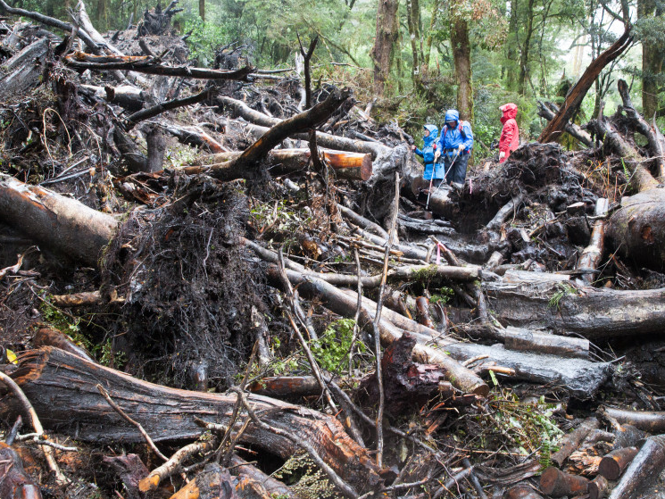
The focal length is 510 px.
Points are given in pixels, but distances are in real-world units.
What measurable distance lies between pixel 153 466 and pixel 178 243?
5.04 feet

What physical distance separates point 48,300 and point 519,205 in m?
6.38

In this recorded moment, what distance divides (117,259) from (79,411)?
49.6 inches

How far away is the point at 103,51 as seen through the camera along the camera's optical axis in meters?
9.84

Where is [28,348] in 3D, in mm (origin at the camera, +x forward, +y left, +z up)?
(3688, 2098, -688)

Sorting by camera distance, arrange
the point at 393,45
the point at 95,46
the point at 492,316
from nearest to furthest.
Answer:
the point at 492,316
the point at 95,46
the point at 393,45

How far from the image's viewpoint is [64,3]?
22287mm

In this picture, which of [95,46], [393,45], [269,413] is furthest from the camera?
[393,45]

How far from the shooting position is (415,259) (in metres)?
6.14

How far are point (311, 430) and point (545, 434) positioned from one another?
1.58 meters

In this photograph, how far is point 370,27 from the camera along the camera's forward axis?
21349 mm

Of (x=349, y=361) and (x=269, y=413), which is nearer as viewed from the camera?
(x=269, y=413)

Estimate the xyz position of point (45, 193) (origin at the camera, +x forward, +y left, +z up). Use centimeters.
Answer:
(454, 244, 48)

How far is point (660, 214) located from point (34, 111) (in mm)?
6747

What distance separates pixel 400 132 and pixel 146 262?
25.4ft

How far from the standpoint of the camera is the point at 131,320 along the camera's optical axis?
3972 mm

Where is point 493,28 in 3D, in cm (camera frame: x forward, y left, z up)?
(1557, -501, 688)

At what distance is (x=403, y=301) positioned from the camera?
5.13 meters

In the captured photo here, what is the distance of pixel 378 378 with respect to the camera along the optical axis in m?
3.26

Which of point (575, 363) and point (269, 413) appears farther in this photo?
point (575, 363)

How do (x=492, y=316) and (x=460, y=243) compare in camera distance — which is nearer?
(x=492, y=316)

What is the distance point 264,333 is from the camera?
4226 millimetres

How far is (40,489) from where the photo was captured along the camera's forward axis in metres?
2.61
